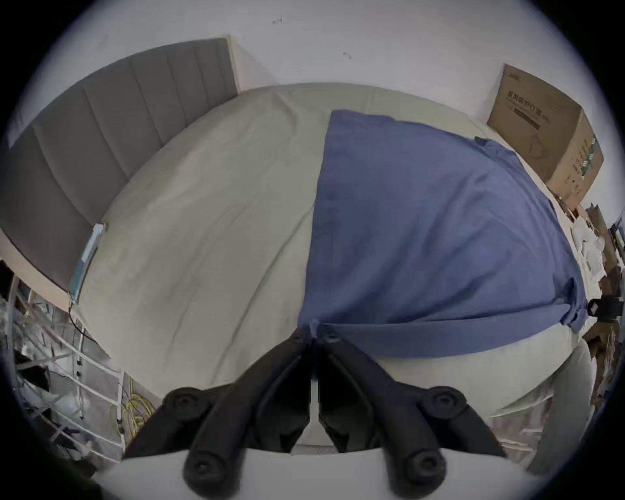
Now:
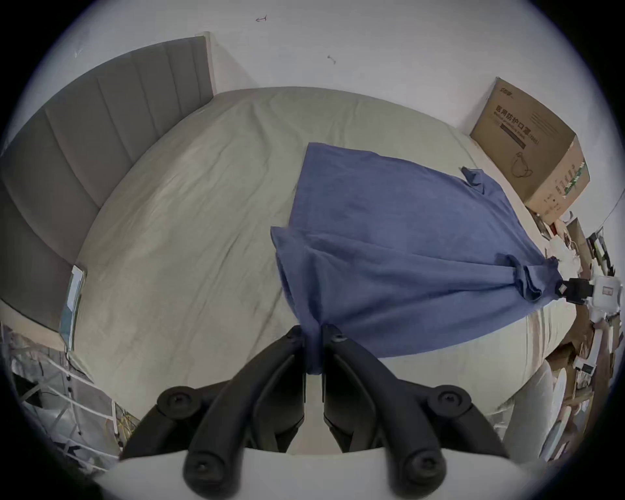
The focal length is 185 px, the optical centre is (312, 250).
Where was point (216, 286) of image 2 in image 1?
[241, 211]
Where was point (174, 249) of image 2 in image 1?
[201, 189]
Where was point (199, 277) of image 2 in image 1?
[224, 206]
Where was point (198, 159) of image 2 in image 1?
[228, 129]
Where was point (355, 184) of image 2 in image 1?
[379, 138]
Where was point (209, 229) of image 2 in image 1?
[239, 171]
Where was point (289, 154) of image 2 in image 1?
[315, 121]
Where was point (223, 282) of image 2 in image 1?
[249, 207]
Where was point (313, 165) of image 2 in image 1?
[338, 127]
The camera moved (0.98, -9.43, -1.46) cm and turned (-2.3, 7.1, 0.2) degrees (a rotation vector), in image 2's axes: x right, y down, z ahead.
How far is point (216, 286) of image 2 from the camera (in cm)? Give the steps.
In image 1: (241, 211)
Lens distortion: too large to triangulate
Depth ~ 19.8 cm
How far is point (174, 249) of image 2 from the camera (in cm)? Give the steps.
In image 1: (201, 189)
Lens distortion: too large to triangulate
Depth ~ 21.5 cm
